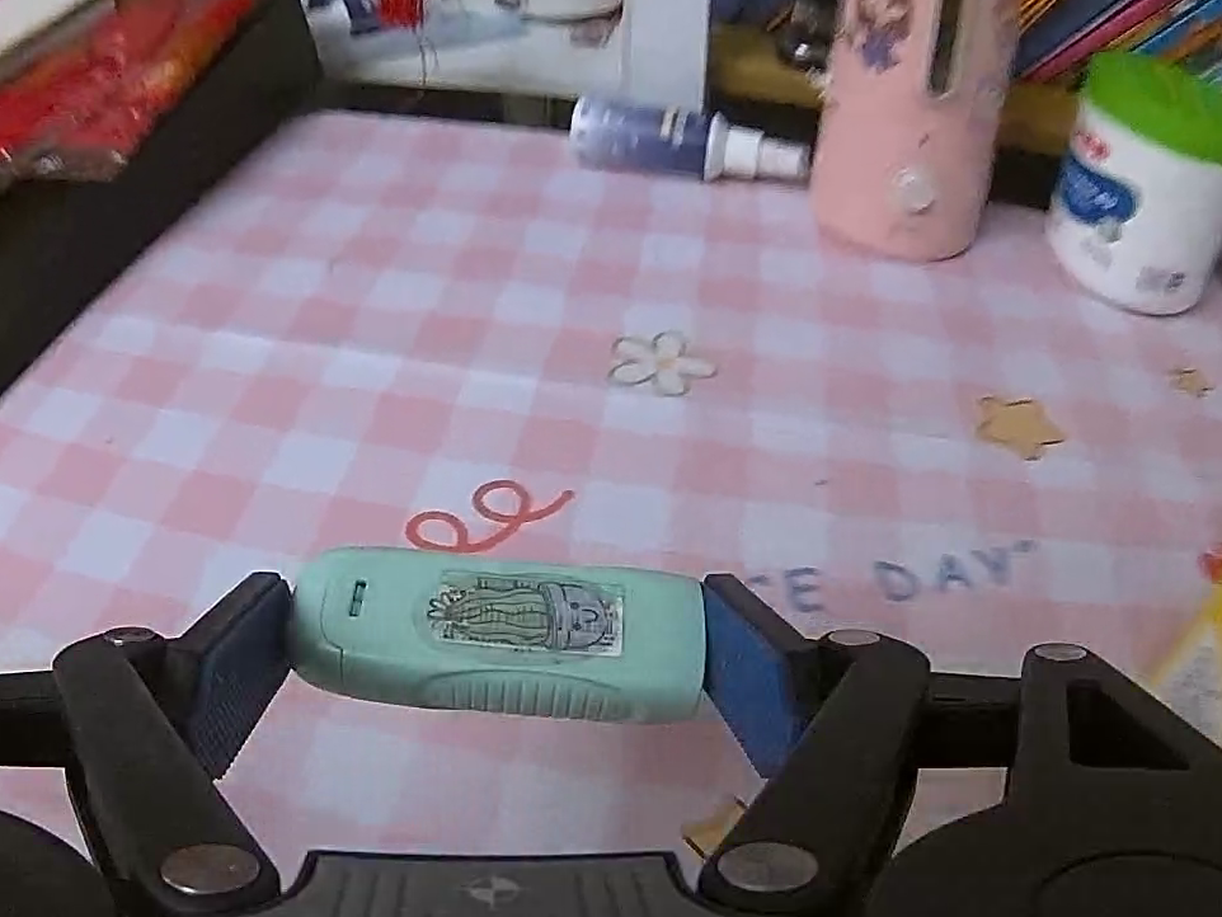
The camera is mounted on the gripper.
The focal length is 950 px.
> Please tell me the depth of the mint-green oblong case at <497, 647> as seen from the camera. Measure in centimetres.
Around 12.4 cm.
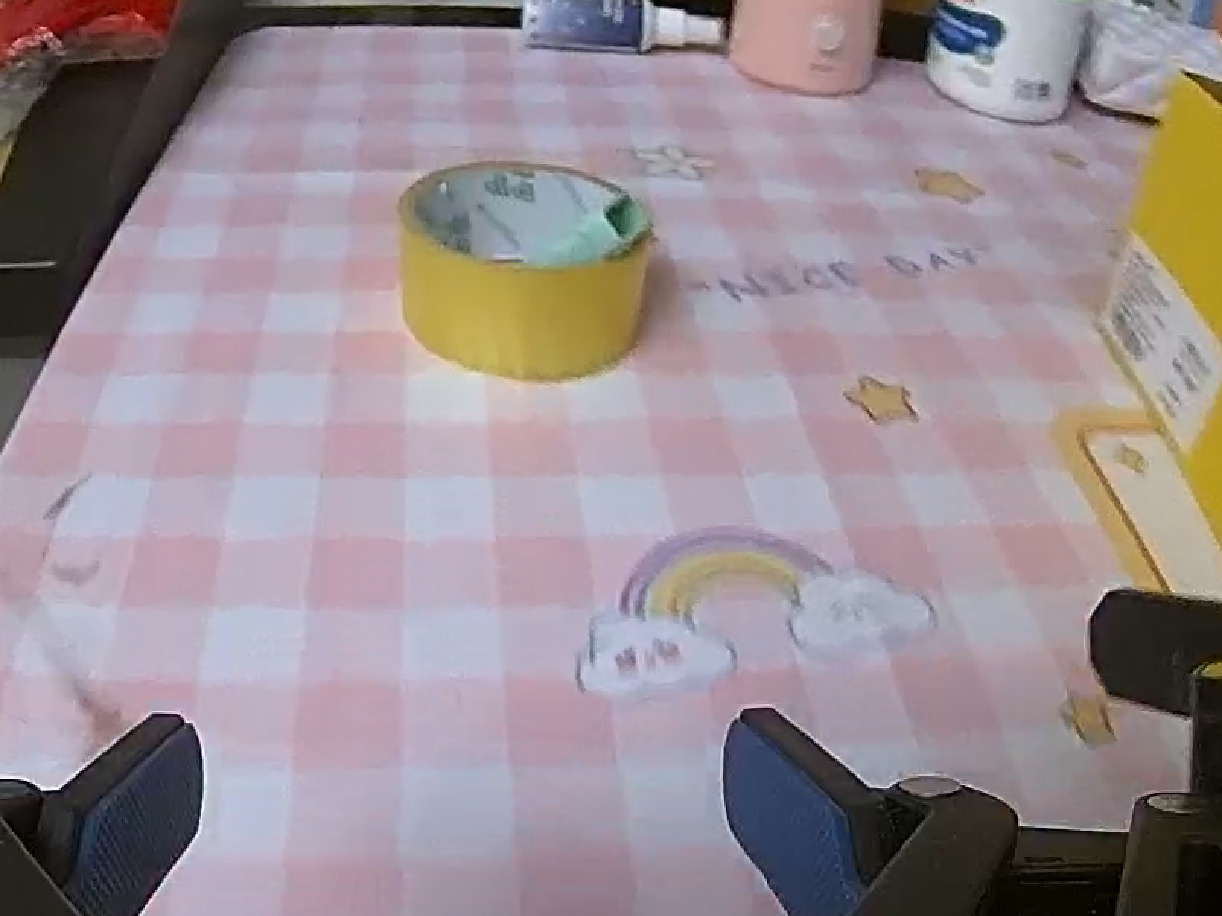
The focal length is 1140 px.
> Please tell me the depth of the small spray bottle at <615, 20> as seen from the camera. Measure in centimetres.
Around 61.7 cm.
